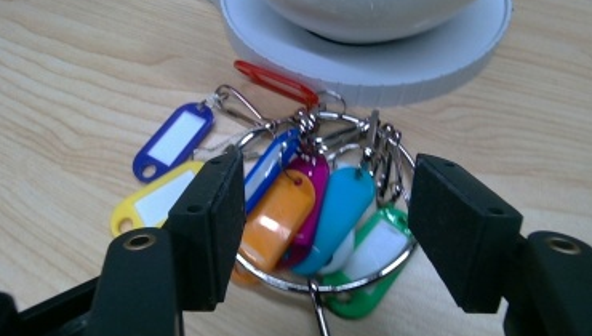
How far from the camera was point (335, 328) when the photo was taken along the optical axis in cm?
12.3

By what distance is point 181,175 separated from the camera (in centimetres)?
15.2

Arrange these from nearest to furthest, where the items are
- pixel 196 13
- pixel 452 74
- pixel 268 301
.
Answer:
pixel 268 301 < pixel 452 74 < pixel 196 13

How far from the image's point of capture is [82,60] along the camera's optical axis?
0.657 ft

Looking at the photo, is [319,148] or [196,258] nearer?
[196,258]

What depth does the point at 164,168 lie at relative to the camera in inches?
6.19

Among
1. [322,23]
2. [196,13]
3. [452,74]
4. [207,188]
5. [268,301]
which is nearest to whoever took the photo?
[207,188]

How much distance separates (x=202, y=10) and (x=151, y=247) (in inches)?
7.69

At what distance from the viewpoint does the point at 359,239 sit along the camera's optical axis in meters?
0.135

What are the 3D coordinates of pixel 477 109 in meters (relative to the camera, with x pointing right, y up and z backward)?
(0.091, 0.029, -0.172)

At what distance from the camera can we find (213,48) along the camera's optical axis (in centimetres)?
20.1

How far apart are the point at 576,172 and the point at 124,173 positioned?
0.669ft

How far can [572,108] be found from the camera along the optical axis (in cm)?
17.1

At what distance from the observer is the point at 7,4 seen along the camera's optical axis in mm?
231

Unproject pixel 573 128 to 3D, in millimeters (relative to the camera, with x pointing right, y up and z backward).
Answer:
(133, 19, -164)

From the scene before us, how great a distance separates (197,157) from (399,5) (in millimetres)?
107

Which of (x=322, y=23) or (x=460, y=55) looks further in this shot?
(x=460, y=55)

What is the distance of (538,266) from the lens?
6.0 centimetres

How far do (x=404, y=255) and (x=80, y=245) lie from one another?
0.129m

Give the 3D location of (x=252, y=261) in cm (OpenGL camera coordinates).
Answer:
(-1.6, -3.5, -13.0)

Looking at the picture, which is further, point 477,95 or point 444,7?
point 477,95

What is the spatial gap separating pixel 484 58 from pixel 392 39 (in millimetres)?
53

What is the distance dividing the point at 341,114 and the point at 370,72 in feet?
0.085
